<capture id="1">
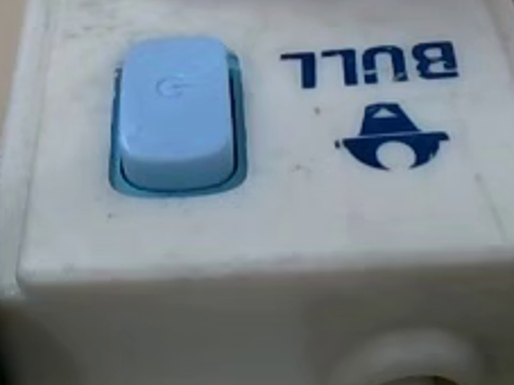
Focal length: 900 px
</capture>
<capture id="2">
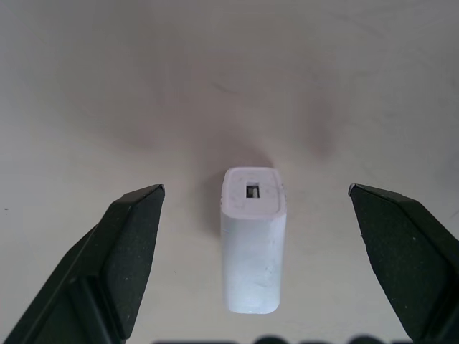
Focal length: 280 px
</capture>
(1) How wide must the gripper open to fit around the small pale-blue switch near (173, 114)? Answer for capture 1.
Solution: 1.2 centimeters.
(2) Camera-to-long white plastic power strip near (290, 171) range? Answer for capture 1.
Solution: 8.3 centimeters.
